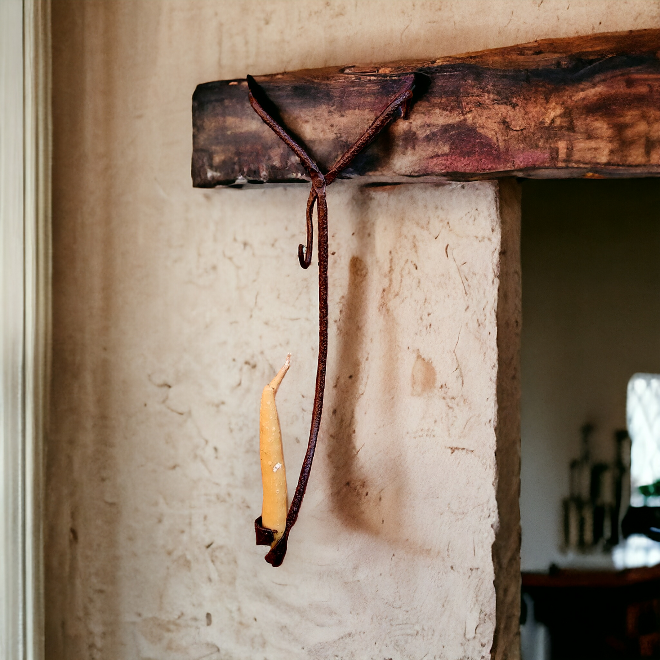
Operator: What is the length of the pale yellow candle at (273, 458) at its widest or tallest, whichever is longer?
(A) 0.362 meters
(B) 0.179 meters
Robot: (B)
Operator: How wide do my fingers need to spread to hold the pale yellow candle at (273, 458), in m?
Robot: 0.021 meters
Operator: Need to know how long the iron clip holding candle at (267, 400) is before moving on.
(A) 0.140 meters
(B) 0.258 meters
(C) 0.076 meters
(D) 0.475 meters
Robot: (D)
